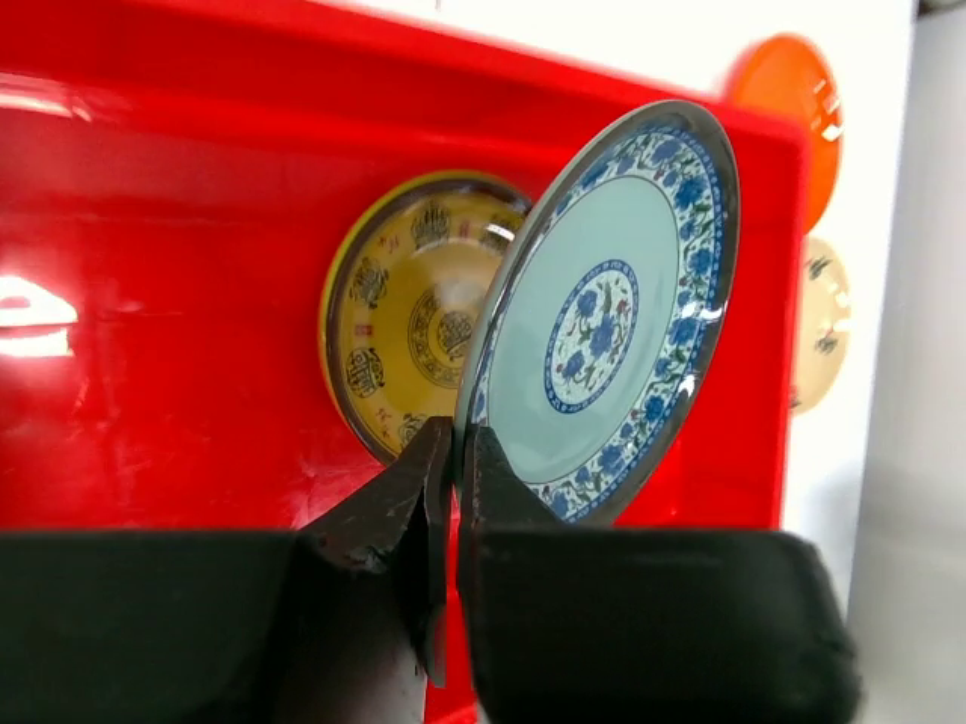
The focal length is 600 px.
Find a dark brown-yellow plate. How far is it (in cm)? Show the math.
Position in the image: (396, 320)
Opposite edges: (356, 435), (454, 172)
Size in pixels = sqrt((454 - 356)^2 + (435 - 172)^2) = 281 px
True size: about 12.8 cm
Depth = focal length * true size / size in pixels = 600 * 12.8 / 281 = 27.3 cm
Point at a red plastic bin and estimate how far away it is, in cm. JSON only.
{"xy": [153, 302], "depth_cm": 23.5}
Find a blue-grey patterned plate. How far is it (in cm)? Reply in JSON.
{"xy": [604, 317], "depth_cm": 19.6}
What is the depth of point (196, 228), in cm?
24.0
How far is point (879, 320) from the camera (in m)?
0.606
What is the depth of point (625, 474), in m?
0.229
